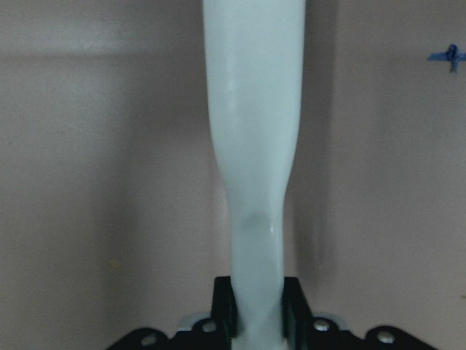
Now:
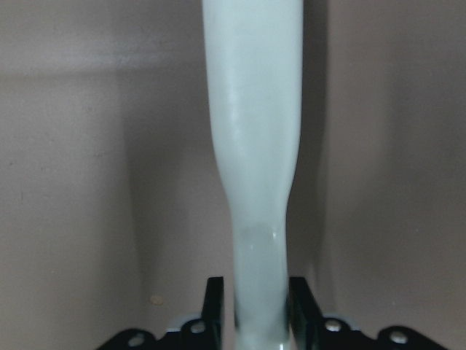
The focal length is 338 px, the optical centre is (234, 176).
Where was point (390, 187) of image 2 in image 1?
[319, 167]
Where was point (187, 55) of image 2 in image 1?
[142, 44]
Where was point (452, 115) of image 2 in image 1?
[371, 107]
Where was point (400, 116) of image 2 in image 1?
[327, 106]
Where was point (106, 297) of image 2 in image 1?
[70, 260]
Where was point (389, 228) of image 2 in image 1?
[318, 203]
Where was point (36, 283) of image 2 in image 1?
[4, 246]
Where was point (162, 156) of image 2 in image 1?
[120, 134]
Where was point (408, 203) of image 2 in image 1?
[334, 181]
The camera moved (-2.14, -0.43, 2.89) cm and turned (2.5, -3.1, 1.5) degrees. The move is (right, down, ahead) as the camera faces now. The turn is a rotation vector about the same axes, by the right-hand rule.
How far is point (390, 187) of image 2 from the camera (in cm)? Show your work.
In image 1: (319, 167)
Lens distortion: small
With the camera's turn undone = (319, 167) rotated by (-2.5, 3.1, -1.5) degrees = (339, 179)
Disparity in x = 339 - 390 = -51 px
Pixels from centre = 339 - 234 = 105 px
Depth = (focal length * move right - pixels from centre * move ahead) / disparity = (338 * (-2.14) - 105 * 2.89) / (-51) = (-723.32 - 303.45) / (-51) = -1026.77 / (-51) = 20.1 cm
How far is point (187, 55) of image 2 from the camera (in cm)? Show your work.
In image 1: (142, 44)
Lens distortion: small
With the camera's turn undone = (142, 44) rotated by (-2.5, 3.1, -1.5) degrees = (160, 64)
Disparity in x = 160 - 187 = -27 px
Pixels from centre = 160 - 234 = -74 px
Depth = (focal length * move right - pixels from centre * move ahead) / disparity = (338 * (-2.14) - (-74) * 2.89) / (-27) = (-723.32 - (-213.86)) / (-27) = -509.46 / (-27) = 18.9 cm
